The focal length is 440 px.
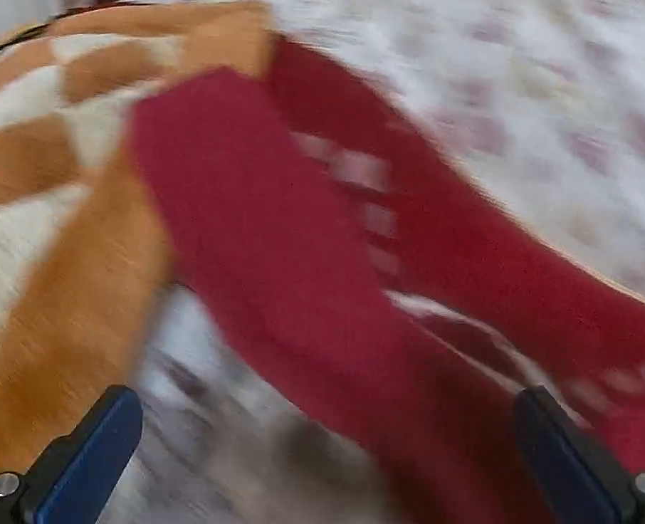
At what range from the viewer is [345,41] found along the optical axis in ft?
1.053

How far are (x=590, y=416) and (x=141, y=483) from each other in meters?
0.232

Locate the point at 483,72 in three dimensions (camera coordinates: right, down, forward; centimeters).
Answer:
(11.6, -13.7, 28.0)

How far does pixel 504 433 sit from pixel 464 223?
152mm

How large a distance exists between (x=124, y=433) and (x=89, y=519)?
2.6 centimetres

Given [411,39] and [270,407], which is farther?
[411,39]

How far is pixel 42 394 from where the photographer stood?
13.7 centimetres

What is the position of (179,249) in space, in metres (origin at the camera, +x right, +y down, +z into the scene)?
(-0.061, -0.005, 0.181)

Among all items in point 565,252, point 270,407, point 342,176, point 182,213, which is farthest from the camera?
point 565,252

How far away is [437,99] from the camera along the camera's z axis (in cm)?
30.6

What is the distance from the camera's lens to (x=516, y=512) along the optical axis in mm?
135

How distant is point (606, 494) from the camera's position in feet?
0.202

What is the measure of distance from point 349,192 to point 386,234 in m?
0.035

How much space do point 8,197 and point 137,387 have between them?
0.111 meters

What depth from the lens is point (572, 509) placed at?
0.230ft

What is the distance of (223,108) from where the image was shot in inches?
7.95

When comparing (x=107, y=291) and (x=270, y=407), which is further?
(x=270, y=407)

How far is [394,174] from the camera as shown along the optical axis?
26.1 cm

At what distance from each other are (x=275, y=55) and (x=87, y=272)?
18.2 centimetres

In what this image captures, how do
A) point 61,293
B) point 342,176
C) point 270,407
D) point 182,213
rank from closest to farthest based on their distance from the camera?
1. point 61,293
2. point 182,213
3. point 270,407
4. point 342,176

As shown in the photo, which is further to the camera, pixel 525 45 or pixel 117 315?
pixel 525 45

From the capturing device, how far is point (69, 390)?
0.144m

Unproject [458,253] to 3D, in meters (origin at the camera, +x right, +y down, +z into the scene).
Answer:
(0.086, -0.006, 0.268)
